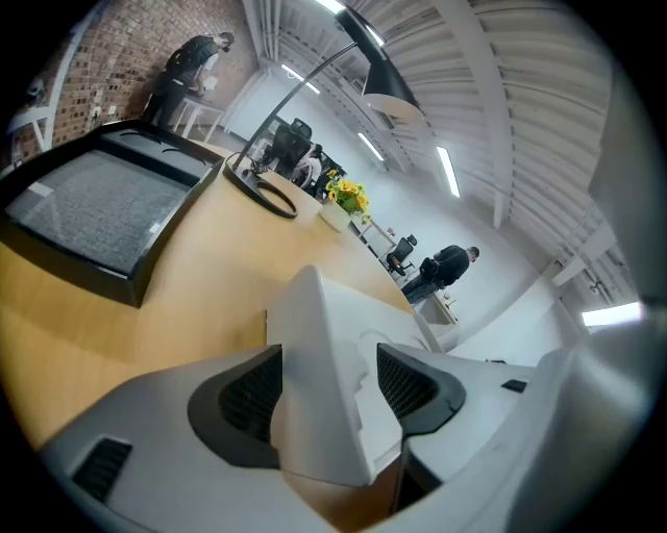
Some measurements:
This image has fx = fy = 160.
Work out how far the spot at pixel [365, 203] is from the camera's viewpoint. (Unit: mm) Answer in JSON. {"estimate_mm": 552}
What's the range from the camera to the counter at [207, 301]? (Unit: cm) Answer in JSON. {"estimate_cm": 11.7}
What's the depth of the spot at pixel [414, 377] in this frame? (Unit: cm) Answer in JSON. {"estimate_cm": 6.8}
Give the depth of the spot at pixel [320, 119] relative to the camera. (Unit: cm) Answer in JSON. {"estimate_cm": 363.3}
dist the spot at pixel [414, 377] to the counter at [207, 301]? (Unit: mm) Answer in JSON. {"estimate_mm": 165}
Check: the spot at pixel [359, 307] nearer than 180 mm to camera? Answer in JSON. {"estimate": true}
